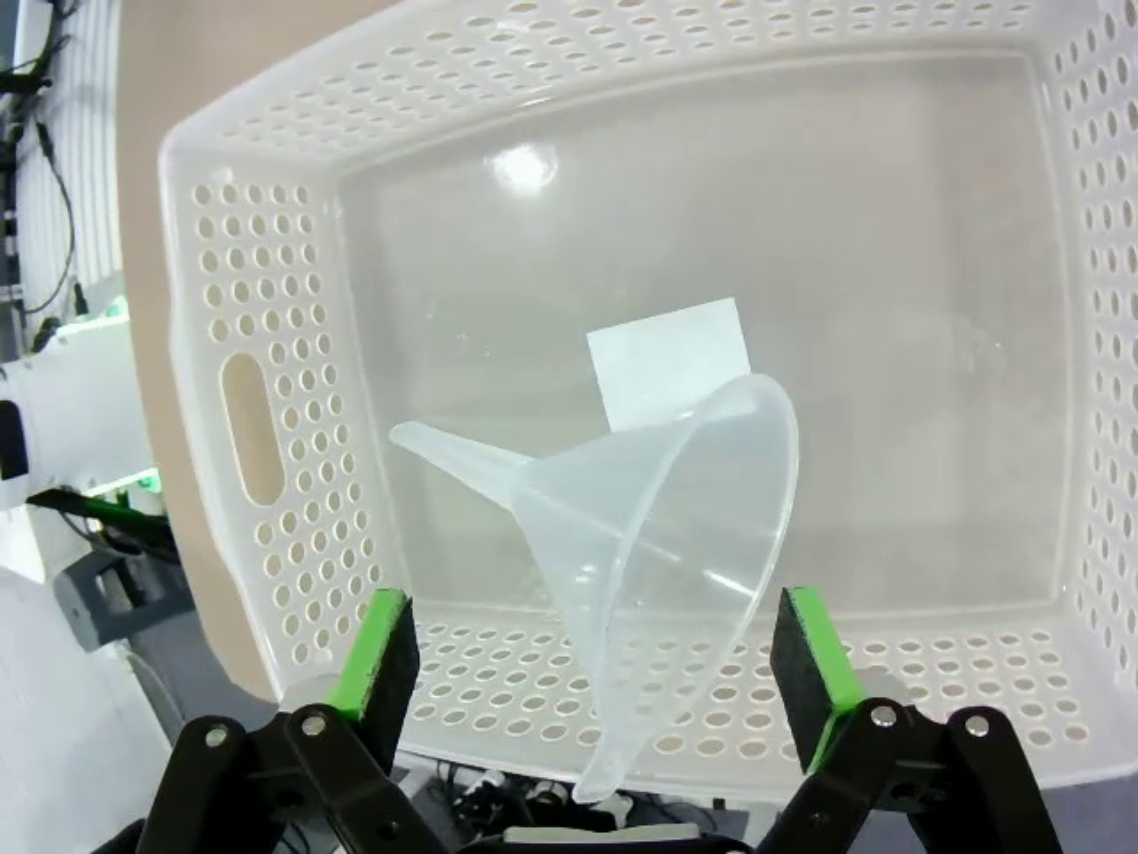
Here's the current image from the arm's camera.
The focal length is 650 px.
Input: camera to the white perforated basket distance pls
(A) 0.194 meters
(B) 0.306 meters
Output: (A) 0.194 meters
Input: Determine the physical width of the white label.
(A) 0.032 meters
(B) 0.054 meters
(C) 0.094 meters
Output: (A) 0.032 meters
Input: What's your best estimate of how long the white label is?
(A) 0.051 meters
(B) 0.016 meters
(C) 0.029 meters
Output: (A) 0.051 meters
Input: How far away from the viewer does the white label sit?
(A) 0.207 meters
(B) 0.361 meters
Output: (A) 0.207 meters
